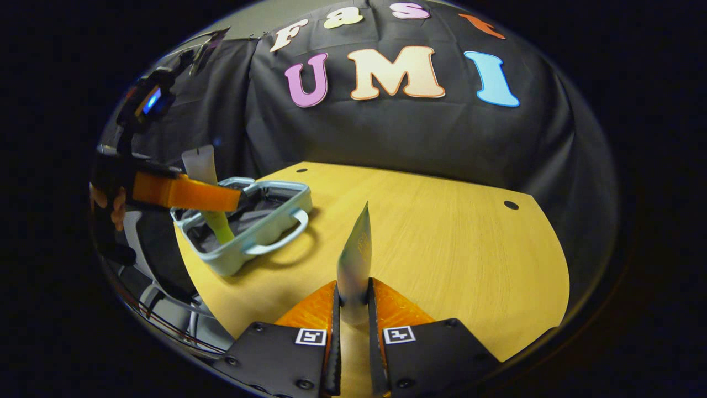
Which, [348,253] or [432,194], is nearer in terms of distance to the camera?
[348,253]

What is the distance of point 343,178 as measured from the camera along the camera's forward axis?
26.64 inches

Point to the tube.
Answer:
(200, 163)

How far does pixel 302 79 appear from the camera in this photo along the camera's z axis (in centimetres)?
62.2

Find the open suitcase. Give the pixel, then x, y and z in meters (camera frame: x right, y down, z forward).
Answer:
(248, 221), at (-0.295, 0.057, 0.428)

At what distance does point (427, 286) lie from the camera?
23.9cm

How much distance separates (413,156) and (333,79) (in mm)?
518

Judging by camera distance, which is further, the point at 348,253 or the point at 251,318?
the point at 251,318

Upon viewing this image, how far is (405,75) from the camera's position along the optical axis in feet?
1.57

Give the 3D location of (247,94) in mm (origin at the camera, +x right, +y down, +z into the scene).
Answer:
(-680, -786, 760)

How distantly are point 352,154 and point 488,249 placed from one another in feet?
2.16

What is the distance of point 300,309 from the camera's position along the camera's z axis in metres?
0.09

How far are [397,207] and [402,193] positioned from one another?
89 millimetres

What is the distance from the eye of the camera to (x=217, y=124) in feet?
2.20

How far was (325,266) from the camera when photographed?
298 mm

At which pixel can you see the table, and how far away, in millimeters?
(469,249), 297 millimeters

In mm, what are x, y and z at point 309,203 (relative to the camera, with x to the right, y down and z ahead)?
(-116, 1, 437)

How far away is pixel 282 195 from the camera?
1.615 ft

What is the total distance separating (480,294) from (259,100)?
1.30 m
